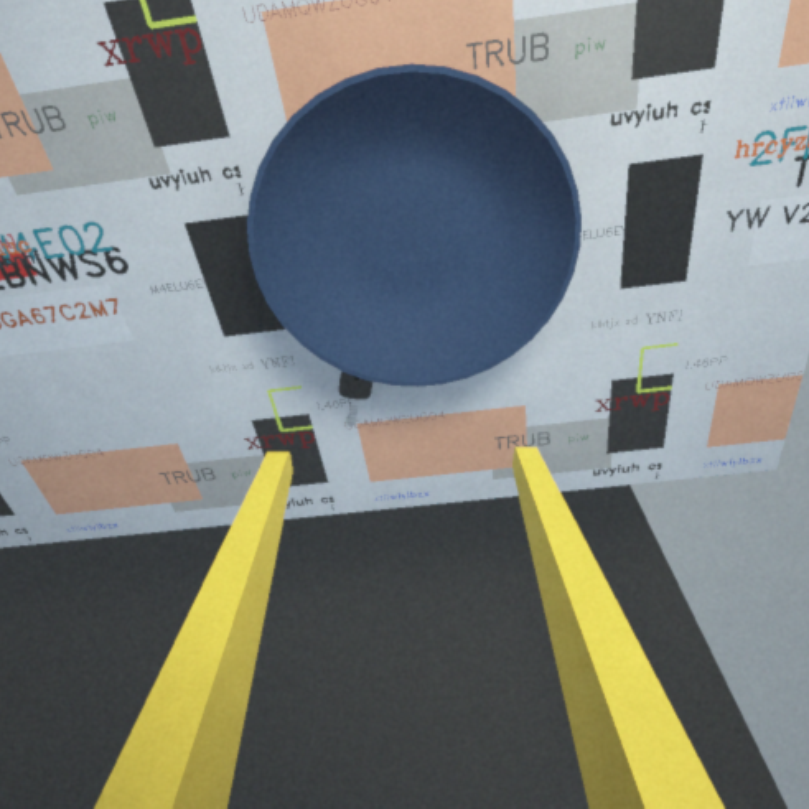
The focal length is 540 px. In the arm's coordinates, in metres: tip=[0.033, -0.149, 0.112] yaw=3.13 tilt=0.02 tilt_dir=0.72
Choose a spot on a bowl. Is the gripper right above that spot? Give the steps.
Bowl: at (414, 224)
Spot straight below the gripper: (404, 257)
Error right in the picture: about 0.005 m
Error up in the picture: about 0.019 m
Picture right, in the arm's axes = (cos(yaw), sin(yaw)) = (cos(3.13), sin(3.13)) = (-1.000, 0.012)
Picture up, in the arm's axes = (-sin(yaw), cos(yaw)) = (-0.012, -1.000)
Move = error right * picture right + error up * picture up = 0.005 * (-1.000, 0.012) + 0.019 * (-0.012, -1.000) = (-0.005, -0.019) m
New position = tip + move = (0.033, -0.149) + (-0.005, -0.019) = (0.028, -0.168) m
Distance to move = sqrt((-0.005)^2 + (-0.019)^2) = 0.01965 m
Lined up (within 0.02 m)? 0.01965 < 0.02, so yes
